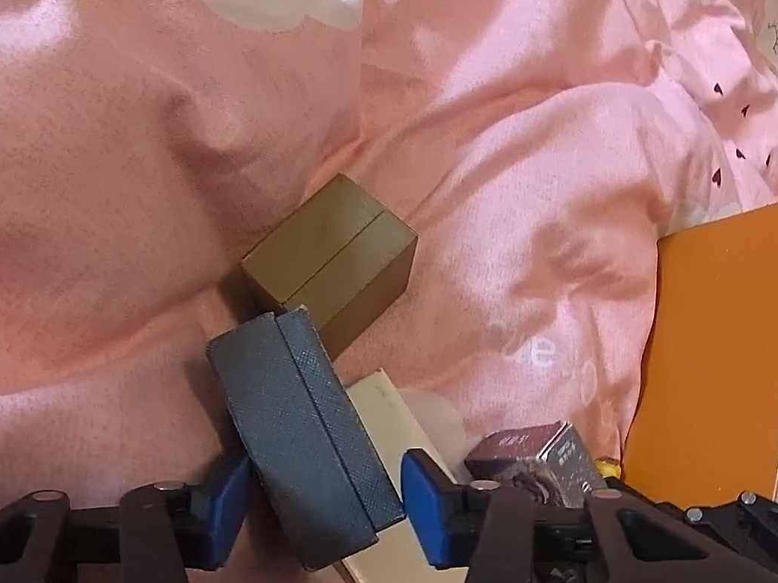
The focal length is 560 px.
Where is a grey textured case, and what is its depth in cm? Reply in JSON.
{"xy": [303, 429], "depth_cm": 14.7}
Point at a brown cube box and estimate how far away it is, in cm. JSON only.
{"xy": [333, 257], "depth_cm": 21.3}
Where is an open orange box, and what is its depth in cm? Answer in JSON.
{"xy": [714, 354], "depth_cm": 27.8}
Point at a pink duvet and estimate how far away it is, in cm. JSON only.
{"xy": [26, 167], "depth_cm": 12.0}
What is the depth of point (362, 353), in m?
0.260
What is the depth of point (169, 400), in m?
0.162
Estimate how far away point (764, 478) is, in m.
0.217
